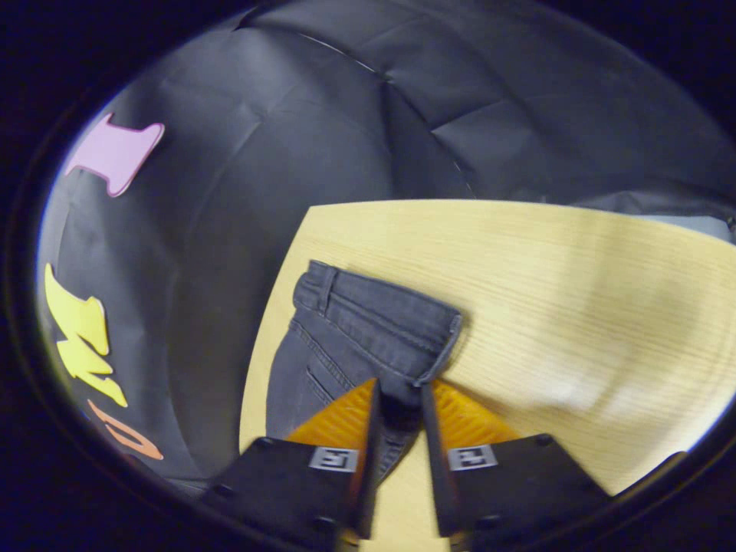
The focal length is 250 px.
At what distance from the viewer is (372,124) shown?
42.9 centimetres

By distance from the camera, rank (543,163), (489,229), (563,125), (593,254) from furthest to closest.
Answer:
(543,163)
(563,125)
(489,229)
(593,254)

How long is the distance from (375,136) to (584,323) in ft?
1.710

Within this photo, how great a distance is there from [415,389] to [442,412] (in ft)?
0.101

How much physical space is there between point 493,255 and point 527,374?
0.080m

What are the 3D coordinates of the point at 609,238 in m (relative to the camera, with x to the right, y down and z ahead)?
(0.121, -0.023, 0.078)

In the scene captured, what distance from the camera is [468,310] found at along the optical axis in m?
0.133

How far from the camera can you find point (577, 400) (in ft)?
0.222

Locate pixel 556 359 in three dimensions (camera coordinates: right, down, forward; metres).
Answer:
(0.088, 0.045, 0.085)

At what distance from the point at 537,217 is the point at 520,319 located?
0.228 ft

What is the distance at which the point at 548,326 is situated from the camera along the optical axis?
0.308 ft

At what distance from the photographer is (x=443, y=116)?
49.1 cm

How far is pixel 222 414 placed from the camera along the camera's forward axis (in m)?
0.418

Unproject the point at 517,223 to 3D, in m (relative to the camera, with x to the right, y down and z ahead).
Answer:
(0.089, -0.037, 0.126)

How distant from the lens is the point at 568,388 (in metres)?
0.074

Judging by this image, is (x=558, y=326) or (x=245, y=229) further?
(x=245, y=229)

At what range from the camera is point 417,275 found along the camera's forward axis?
0.573 feet

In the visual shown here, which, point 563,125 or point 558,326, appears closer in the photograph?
point 558,326

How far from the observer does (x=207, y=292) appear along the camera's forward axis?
398 millimetres

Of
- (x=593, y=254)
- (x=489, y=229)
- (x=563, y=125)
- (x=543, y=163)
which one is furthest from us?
(x=543, y=163)

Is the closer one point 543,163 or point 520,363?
point 520,363

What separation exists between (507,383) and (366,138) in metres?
0.523

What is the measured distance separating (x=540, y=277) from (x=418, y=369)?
0.287 feet
